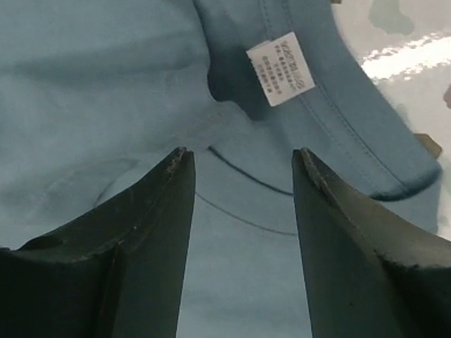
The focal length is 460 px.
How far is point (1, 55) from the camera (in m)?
0.21
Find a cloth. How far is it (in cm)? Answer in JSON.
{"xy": [67, 13], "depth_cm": 20.2}
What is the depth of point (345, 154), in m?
0.20
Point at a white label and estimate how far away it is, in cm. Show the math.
Pixel: (279, 63)
Edge pixels: (270, 41), (294, 96)
Size in pixels = √((294 − 270)² + (96 − 41)²) = 60 px
Actual size ≈ 2.5 cm
Distance = focal length × actual size / size in pixels = 460 × 2.5 / 60 = 19.2 cm
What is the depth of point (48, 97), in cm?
21.1
